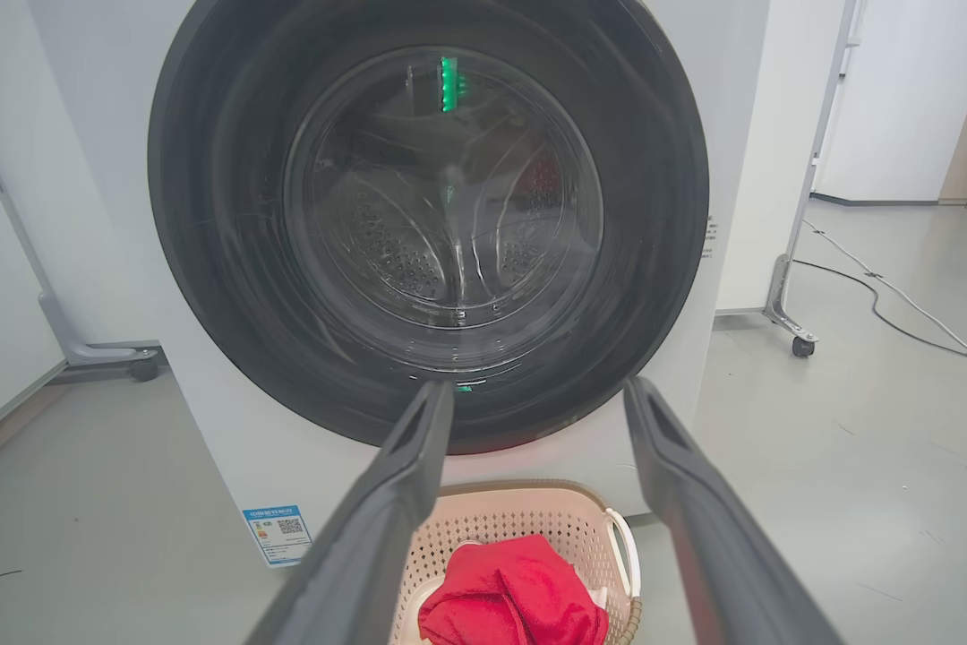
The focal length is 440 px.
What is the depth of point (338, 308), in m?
0.411
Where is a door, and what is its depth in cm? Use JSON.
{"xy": [441, 207], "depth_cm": 41.7}
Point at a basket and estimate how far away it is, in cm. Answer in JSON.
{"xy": [513, 503], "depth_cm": 50.8}
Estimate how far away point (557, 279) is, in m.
0.449
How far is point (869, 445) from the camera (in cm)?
76.5
